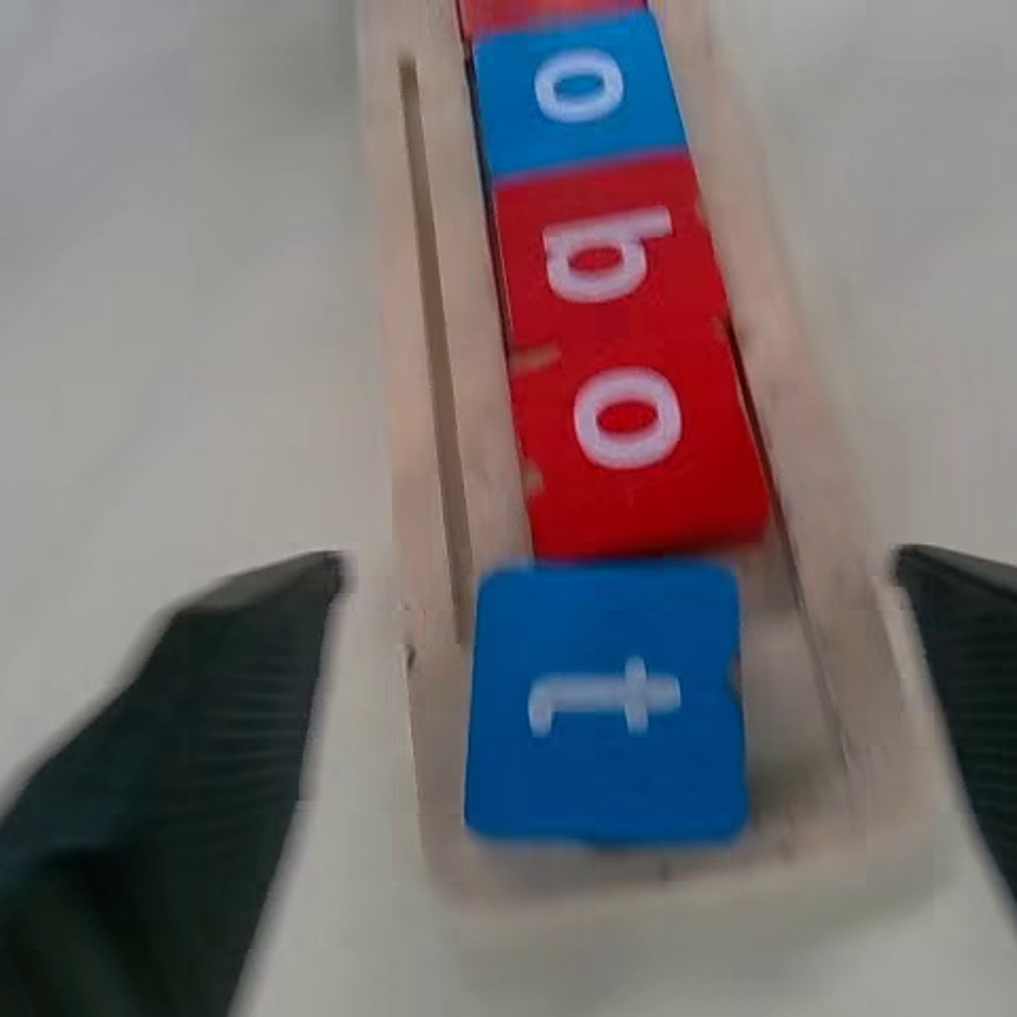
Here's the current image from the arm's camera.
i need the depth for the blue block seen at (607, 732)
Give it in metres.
0.092

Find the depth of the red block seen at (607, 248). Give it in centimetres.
11.9

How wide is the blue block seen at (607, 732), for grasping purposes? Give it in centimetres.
3.0

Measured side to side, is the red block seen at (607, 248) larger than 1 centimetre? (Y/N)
Y

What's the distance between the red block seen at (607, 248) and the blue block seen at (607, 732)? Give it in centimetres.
6.7

